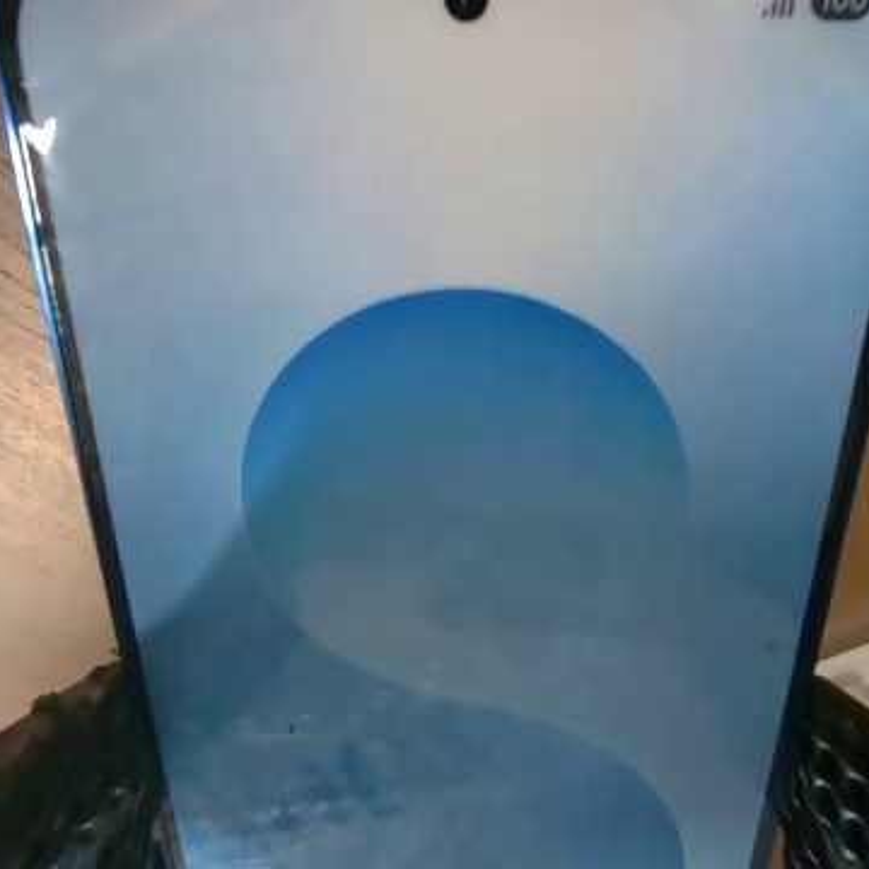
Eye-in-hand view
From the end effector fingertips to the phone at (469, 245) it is 5.6 cm.
